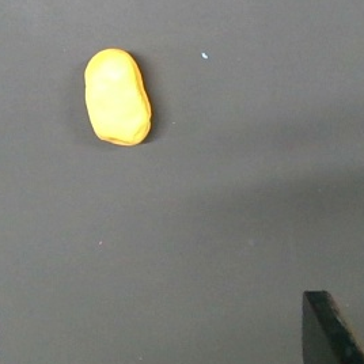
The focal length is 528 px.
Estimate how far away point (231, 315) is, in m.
0.573
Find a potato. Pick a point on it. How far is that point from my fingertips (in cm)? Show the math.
Where the fingertips would meet: at (150, 327), depth ≈ 16.4 cm
Potato: at (118, 97), depth ≈ 47.9 cm
Ahead = object depth − fingertip depth = 47.9 − 16.4 = 31.5 cm
Right of the fingertips ≈ -4.8 cm
Down from the fingertips ≈ -9.0 cm
Distance = √(ahead² + right² + down²) = √(31.5² + (-4.8)² + (-9.0)²) = 33.1 cm
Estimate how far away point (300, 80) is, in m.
0.522
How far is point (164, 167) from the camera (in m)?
0.541
